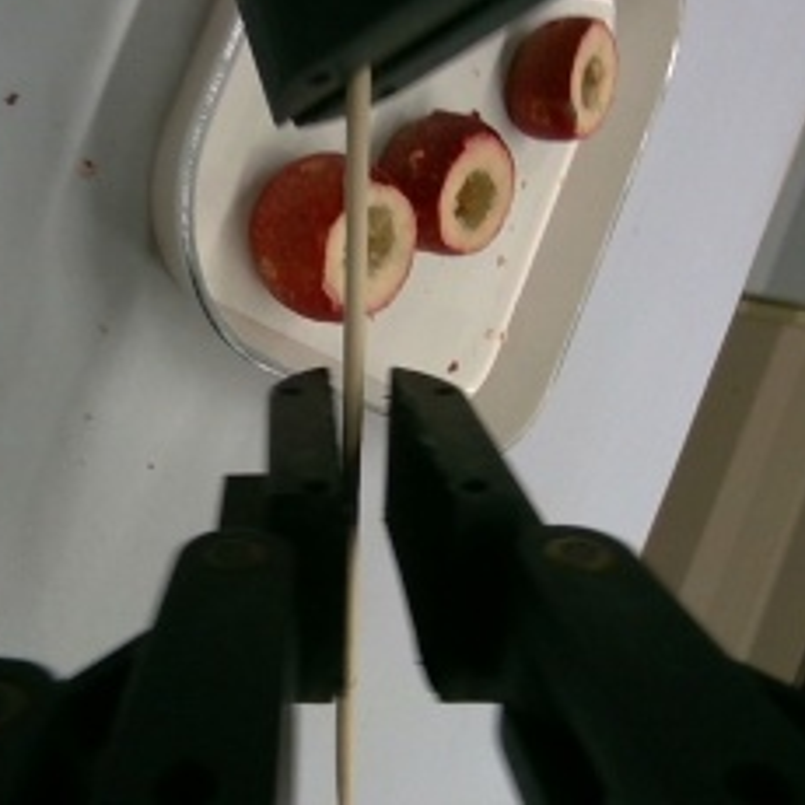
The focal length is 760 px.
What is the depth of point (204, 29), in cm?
12.6
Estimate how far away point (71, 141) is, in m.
0.12
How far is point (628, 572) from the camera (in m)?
0.06
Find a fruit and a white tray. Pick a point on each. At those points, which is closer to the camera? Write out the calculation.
Fruit: pixel (561, 68), depth ≈ 17.8 cm
White tray: pixel (474, 323), depth ≈ 21.2 cm
Comparison: 17.8 < 21.2
Closer to the camera: fruit
